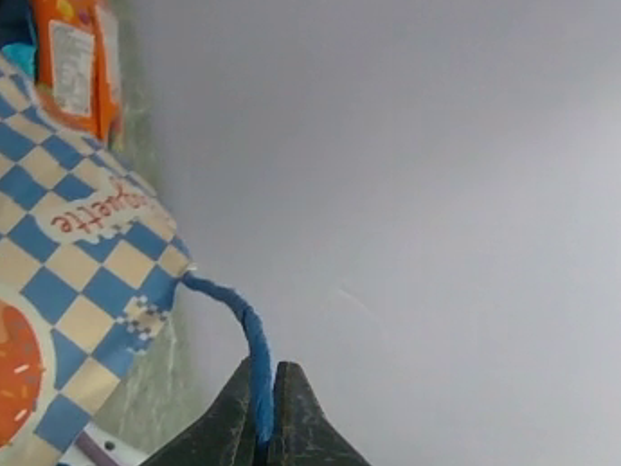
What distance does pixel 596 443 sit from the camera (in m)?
0.81

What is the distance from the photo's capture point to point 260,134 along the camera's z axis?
850 mm

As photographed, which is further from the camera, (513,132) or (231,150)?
(231,150)

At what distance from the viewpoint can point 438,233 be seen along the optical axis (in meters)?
0.81

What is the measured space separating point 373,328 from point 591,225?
0.27 m

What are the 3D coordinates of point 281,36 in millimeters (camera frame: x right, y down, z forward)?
(-33, -222, 822)

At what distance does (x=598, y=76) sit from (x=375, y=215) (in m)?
0.28

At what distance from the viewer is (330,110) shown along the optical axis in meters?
0.82

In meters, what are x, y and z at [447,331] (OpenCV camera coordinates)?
(0.163, 0.118, 0.834)

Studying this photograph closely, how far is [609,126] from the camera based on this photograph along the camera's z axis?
2.443 feet

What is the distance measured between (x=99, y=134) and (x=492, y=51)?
432 millimetres

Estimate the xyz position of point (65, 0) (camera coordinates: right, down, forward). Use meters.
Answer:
(-0.172, -0.163, 0.505)

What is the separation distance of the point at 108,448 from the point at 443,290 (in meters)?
0.54

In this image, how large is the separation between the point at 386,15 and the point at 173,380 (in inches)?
18.94

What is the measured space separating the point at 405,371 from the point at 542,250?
8.59 inches

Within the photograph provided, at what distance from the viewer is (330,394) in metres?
0.89

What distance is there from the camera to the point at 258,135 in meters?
0.85

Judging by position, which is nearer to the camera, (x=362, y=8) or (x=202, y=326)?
(x=362, y=8)

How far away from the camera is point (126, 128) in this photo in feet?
2.58

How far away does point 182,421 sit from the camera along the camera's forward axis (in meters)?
0.84
